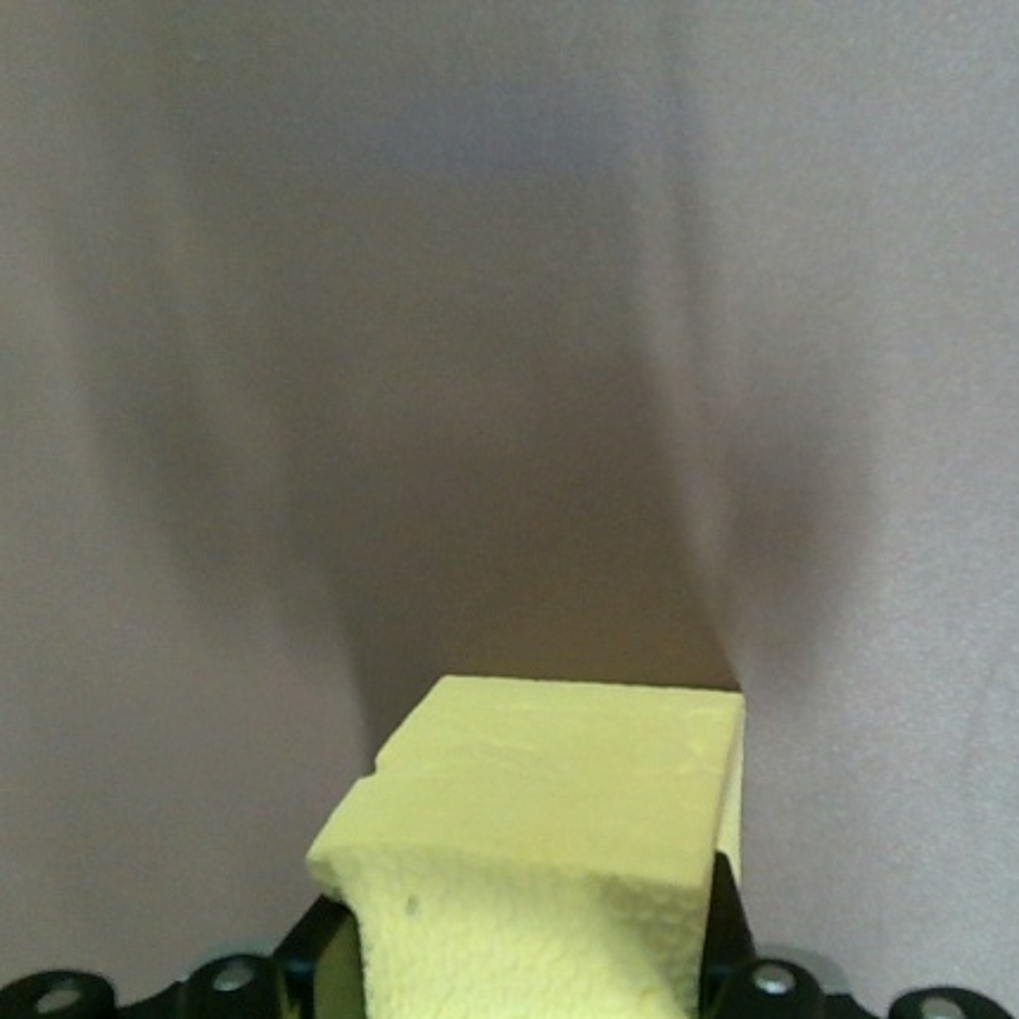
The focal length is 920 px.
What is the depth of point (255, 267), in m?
0.167
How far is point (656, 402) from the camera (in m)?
0.160
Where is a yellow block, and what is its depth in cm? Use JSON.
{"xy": [528, 842], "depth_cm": 13.0}
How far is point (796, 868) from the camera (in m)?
0.182
